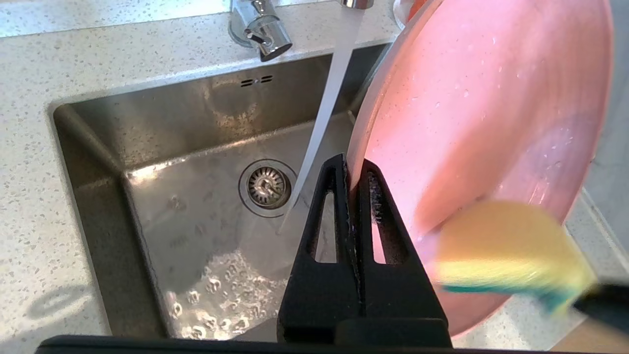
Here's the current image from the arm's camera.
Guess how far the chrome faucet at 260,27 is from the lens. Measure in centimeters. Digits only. 38.8
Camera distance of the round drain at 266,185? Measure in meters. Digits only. 0.628
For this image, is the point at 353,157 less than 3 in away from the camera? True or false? false
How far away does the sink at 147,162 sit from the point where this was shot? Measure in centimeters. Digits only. 56.1
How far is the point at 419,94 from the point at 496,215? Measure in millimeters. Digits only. 102
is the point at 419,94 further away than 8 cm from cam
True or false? true
